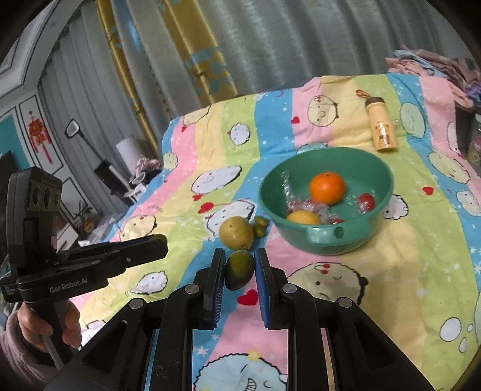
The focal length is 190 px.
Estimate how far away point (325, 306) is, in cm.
6.8
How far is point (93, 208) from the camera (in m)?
1.967
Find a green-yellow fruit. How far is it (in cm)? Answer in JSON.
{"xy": [236, 234], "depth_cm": 27.3}
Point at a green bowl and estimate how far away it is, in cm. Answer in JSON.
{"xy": [363, 171], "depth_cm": 26.8}
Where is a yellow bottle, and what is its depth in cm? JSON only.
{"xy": [383, 129], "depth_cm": 32.2}
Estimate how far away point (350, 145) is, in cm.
45.1
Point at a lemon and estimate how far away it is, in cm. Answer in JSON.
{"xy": [306, 217], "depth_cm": 23.8}
